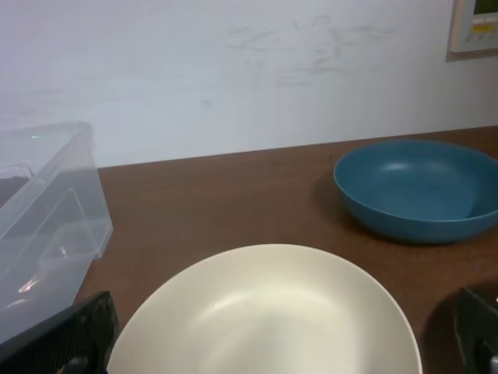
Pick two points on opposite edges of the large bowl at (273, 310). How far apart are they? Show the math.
True size ~ 19.1 cm
Opposite edges: (139, 309), (399, 309)
Apparent size = 399 - 139 = 260 px
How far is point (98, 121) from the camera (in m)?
0.58
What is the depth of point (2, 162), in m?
0.40
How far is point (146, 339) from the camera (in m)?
0.25
